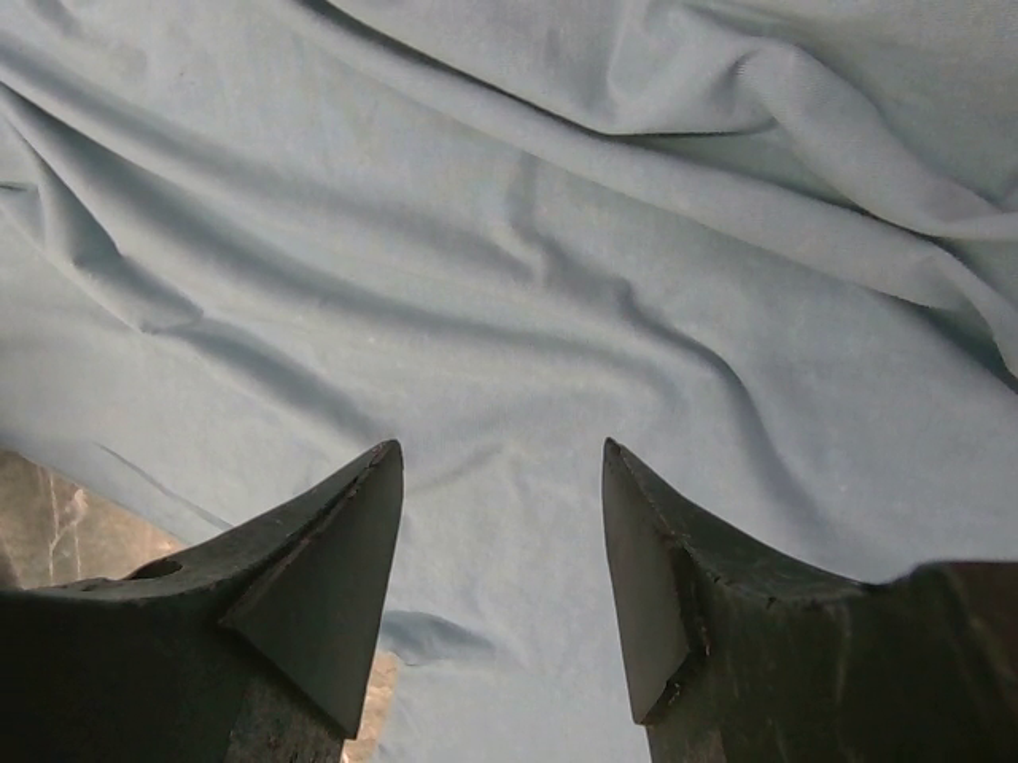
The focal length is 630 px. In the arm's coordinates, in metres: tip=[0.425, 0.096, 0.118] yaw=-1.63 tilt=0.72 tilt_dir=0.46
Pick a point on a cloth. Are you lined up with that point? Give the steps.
Cloth: at (497, 234)
Where the gripper would land if it went straight down: (617, 361)
Gap right in the image: about -0.050 m
Gap up in the image: about 0.046 m
Image right, in the arm's axes = (cos(yaw), sin(yaw)) = (cos(-1.63), sin(-1.63)) = (-0.059, -0.998)
Image up, in the arm's axes = (-sin(yaw), cos(yaw)) = (0.998, -0.059)
Move = gap right * image right + gap up * image up = -0.050 * (-0.059, -0.998) + 0.046 * (0.998, -0.059) = (0.049, 0.047) m
New position = tip + move = (0.425, 0.096) + (0.049, 0.047) = (0.474, 0.143) m
Distance to move = sqrt(0.049^2 + 0.047^2) = 0.068 m
Lined up (within 0.02 m)? 0.068 >= 0.02, so no
